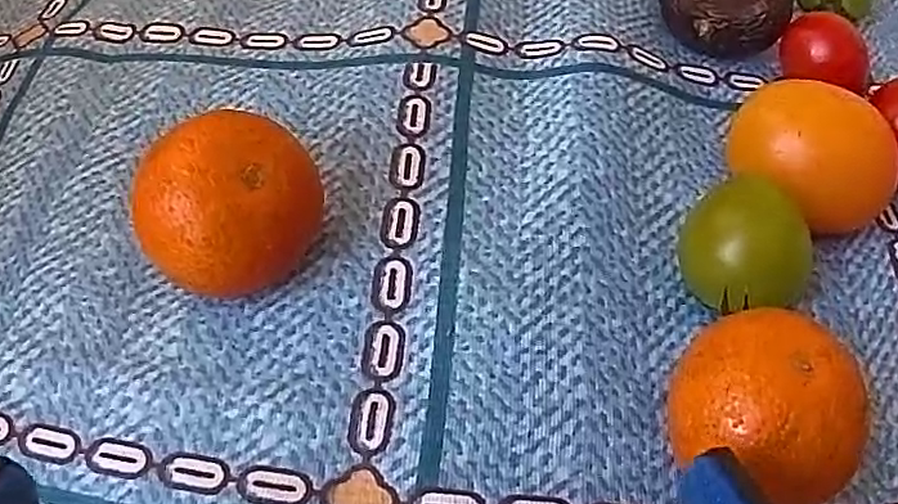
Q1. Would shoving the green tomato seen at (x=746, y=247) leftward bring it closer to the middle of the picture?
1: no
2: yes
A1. 2

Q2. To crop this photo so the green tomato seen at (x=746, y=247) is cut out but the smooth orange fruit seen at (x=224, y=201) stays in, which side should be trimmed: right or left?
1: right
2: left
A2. 1

